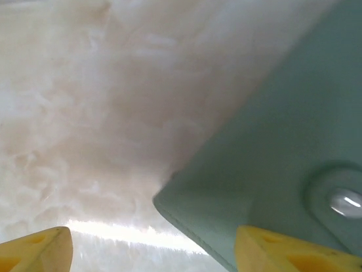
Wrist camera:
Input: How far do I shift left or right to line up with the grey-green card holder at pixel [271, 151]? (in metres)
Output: Right by 0.05 metres.
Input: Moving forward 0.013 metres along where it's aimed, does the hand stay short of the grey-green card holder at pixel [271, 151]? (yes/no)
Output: Yes.
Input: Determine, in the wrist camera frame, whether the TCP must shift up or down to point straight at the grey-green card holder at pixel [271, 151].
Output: Up.
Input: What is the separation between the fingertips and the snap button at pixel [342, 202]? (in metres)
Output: 0.07 metres.
